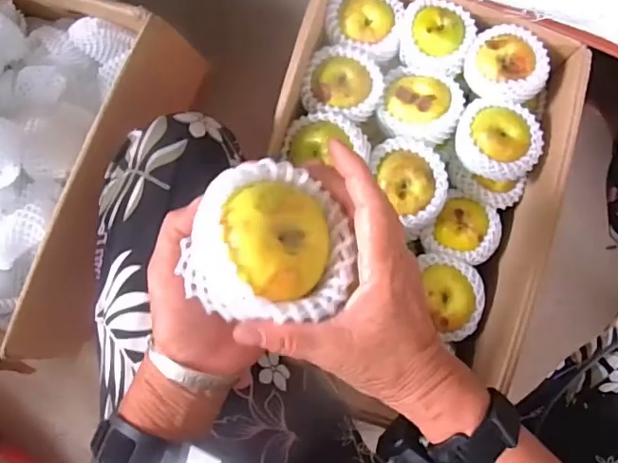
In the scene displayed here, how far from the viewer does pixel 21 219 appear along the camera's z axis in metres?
0.54

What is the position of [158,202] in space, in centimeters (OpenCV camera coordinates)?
(-11.1, -2.3, 42.4)

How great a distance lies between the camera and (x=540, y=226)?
0.50m

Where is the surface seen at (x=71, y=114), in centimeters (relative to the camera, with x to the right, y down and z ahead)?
(-26.6, -13.7, 61.3)

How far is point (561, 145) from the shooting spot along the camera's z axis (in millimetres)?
496

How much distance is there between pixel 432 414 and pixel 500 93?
34.4 centimetres

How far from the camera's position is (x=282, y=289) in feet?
0.94

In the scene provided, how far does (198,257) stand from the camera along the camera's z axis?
291 mm

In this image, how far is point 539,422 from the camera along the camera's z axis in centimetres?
39.6

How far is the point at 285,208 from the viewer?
0.29 metres

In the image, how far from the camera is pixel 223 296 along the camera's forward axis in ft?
0.94

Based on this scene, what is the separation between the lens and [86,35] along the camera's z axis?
616mm

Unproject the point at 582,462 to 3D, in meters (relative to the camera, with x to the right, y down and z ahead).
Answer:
(0.200, 0.163, 0.367)
